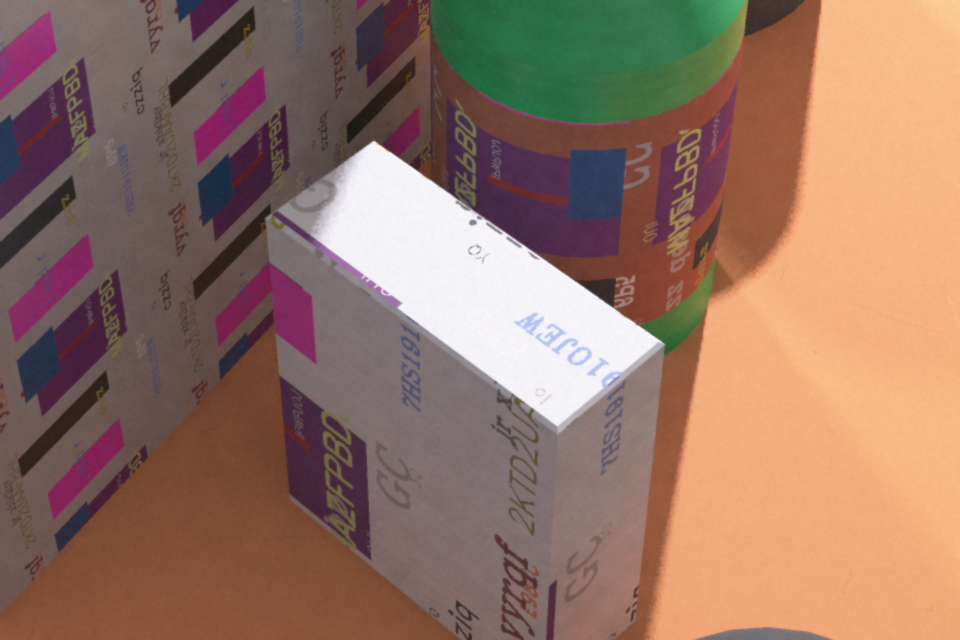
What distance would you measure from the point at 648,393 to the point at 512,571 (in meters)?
0.045

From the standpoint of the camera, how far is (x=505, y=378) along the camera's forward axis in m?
0.389

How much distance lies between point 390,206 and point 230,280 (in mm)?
77

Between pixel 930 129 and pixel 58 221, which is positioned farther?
pixel 930 129

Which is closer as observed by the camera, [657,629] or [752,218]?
[657,629]

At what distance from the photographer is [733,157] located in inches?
21.47

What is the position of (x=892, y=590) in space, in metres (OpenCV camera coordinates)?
(0.083, 0.054, 0.465)

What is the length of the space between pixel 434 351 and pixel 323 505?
3.17 inches

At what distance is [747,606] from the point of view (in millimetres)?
462

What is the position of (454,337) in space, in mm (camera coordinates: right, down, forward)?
(-4, 3, 395)

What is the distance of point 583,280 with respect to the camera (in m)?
0.476

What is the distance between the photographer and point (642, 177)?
0.456 meters

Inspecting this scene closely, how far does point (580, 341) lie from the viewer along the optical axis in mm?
395

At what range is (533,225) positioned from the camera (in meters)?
0.466

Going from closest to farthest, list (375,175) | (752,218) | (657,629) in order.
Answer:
(375,175) → (657,629) → (752,218)

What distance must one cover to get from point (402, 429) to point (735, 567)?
0.086m

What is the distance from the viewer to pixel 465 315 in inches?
15.68
